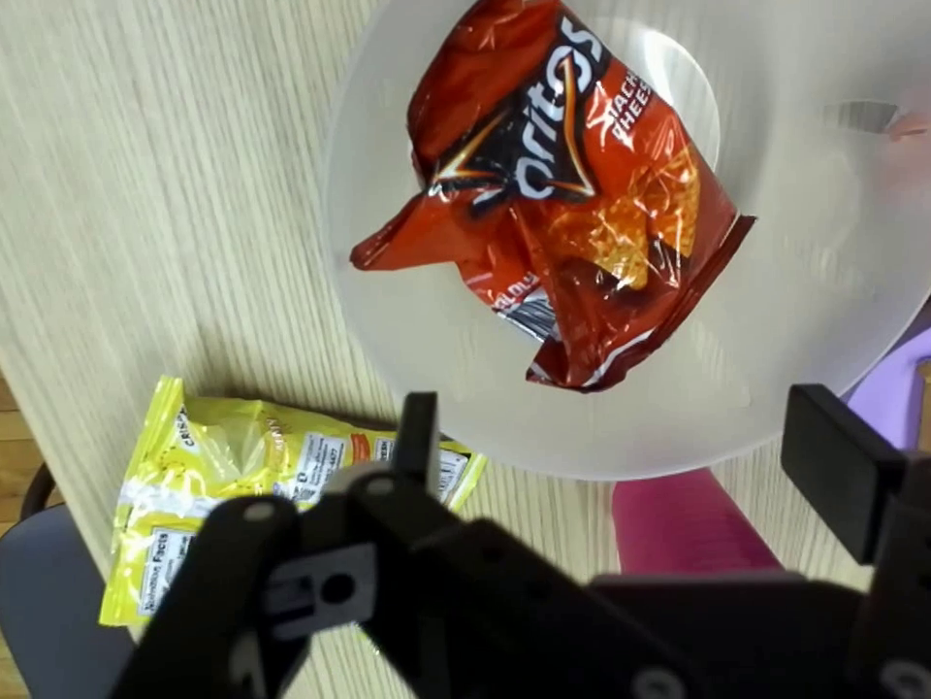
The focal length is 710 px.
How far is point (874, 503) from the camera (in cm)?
12.5
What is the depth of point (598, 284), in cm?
25.3
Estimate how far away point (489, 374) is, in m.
0.282
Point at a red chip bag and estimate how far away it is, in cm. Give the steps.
Location: (578, 209)
Endpoints: (486, 305), (636, 74)
Apparent size = sqrt((636 - 486)^2 + (305 - 74)^2) = 275 px
Actual size ≈ 9.2 cm
Distance from the camera = focal length * actual size / apparent size = 710 * 9.2 / 275 = 23.8 cm
